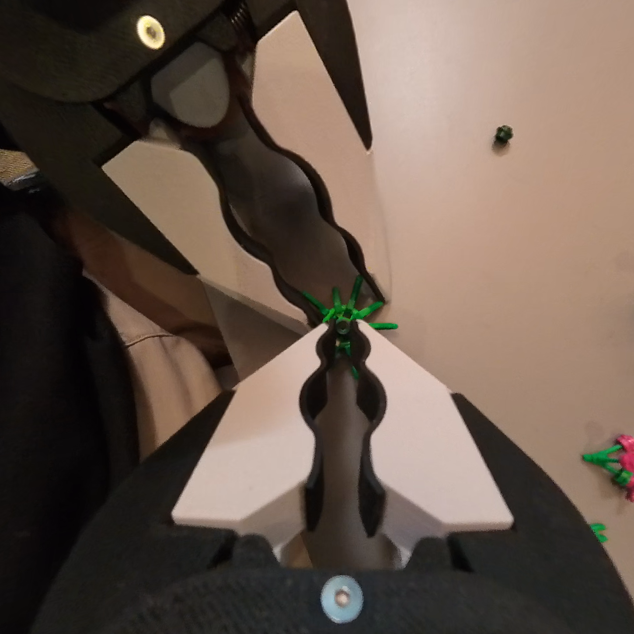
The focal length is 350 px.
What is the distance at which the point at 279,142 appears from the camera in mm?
118

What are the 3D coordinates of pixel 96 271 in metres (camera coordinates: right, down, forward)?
(-0.154, -0.030, 0.268)

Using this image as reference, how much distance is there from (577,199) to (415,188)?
7.1 centimetres

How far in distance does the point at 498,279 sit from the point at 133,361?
213 millimetres

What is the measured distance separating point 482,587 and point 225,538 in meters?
0.042

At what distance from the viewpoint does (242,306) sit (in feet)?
0.605

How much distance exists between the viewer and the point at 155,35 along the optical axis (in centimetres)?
9.9

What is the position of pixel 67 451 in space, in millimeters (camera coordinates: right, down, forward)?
(-122, 68, 179)

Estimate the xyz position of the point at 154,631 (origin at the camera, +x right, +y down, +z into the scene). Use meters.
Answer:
(-0.021, 0.041, 0.044)

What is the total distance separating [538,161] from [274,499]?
0.585 feet

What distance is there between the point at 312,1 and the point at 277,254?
0.097 meters

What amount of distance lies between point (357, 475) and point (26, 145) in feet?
0.536

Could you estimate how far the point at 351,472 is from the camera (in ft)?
0.526

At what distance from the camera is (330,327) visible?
0.413 ft

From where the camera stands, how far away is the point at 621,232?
0.147 meters

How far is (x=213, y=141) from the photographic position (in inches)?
7.90

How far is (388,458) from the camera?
7.2 centimetres

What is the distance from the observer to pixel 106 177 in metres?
0.114
